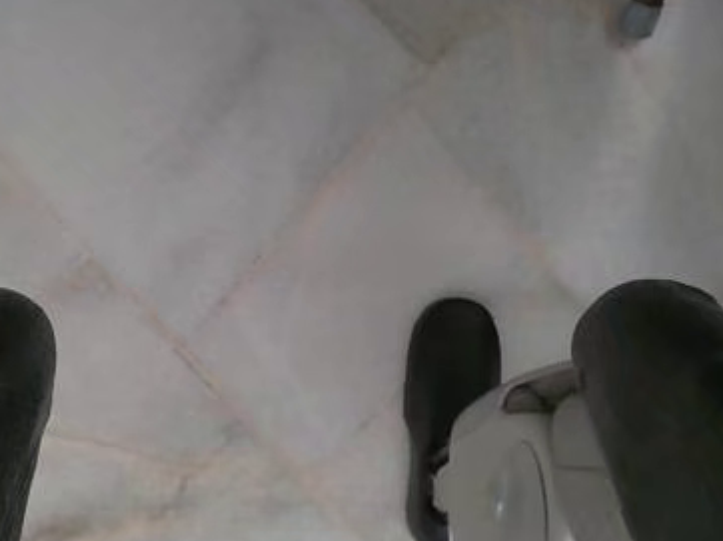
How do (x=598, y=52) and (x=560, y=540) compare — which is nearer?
(x=560, y=540)

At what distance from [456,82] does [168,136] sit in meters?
0.217

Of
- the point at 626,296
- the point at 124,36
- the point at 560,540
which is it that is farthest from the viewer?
the point at 124,36

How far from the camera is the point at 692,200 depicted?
24.62 inches

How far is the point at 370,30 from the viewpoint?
0.607 m

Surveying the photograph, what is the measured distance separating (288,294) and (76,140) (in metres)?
0.199

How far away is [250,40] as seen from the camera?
23.66 inches

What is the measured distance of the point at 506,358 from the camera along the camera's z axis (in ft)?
2.019

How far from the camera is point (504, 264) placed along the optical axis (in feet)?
2.019

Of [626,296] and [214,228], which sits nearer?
[626,296]

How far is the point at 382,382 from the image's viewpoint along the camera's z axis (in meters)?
0.610

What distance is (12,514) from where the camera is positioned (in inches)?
3.26

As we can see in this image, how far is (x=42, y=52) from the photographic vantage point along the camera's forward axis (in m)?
0.591

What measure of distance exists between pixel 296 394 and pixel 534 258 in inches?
7.99

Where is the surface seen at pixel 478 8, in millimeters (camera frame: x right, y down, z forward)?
(84, -193, 613)

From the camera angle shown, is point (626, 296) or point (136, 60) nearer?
point (626, 296)

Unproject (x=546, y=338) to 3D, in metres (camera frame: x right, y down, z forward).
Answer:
(0.135, 0.051, 0.618)

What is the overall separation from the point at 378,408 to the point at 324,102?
0.231 meters

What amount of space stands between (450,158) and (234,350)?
215 millimetres

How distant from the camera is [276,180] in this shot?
604 mm

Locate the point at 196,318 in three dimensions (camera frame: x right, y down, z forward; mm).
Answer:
(-125, 36, 601)

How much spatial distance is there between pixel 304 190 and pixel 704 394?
20.94 inches

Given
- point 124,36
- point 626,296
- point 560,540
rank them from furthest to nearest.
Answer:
point 124,36
point 560,540
point 626,296
